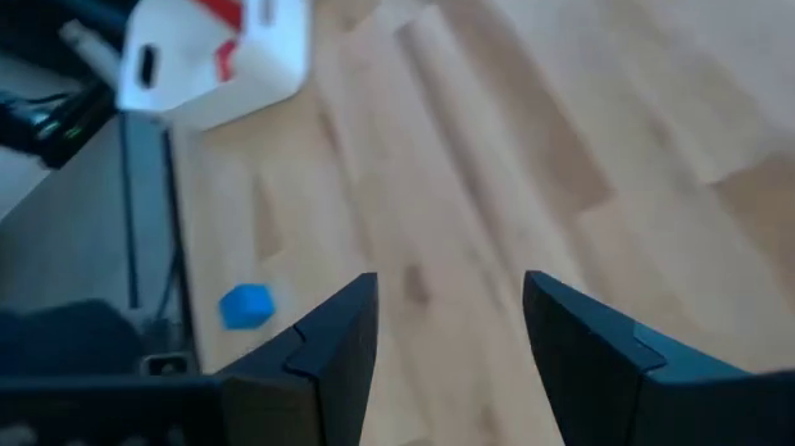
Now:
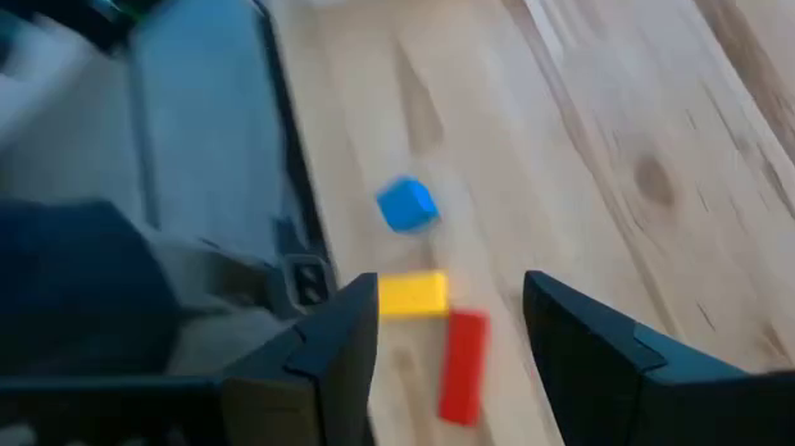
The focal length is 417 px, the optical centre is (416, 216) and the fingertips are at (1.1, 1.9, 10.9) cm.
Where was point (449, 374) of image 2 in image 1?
out of view
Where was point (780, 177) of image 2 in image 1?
[492, 281]
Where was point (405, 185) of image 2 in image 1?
[245, 290]
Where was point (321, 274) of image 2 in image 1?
[181, 362]
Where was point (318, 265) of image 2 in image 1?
[178, 358]
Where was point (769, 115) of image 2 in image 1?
[489, 232]
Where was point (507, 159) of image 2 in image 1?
[321, 265]
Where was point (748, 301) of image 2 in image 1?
[476, 384]
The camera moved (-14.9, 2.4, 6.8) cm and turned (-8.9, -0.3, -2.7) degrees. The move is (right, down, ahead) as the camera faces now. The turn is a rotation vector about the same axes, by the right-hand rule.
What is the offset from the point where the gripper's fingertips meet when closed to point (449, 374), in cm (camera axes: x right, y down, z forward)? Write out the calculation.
In image 1: out of view, so can't triangulate
Estimated depth ≈ 28.8 cm
Right of the camera = (x - centre x) * depth / focal length = (449 - 416) * 28.8 / 417 = 2.3 cm
Down from the camera = (y - centre y) * depth / focal length = (374 - 216) * 28.8 / 417 = 10.9 cm
Offset = (right, down, depth) - fingertips = (2.3, 10.9, 28.8) - (1.1, 1.9, 10.9) = (1.2, 9.0, 17.9) cm
Would closing now pinch that exact spot? no
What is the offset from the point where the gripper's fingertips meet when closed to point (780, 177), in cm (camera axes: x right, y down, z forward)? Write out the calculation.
In image 1: (492, 281)
Lens distortion: small
Corrected for the turn = (492, 281) rotated by (8.9, 0.3, 2.7) degrees = (492, 219)
Disparity in x = 492 - 780 = -288 px
Pixels from centre = 492 - 416 = 76 px
Depth = (focal length * move right - pixels from centre * move ahead) / disparity = (417 * (-14.9) - 76 * 6.8) / (-288) = (-6213.3 - 516.8) / (-288) = -6730.1 / (-288) = 23.4 cm
Right of the camera ≈ 20.7 cm
Down from the camera ≈ -2.2 cm
Offset = (right, down, depth) - fingertips = (20.7, -2.2, 23.4) - (1.1, 1.9, 10.9) = (19.6, -4.1, 12.5) cm
Would closing now pinch that exact spot? no
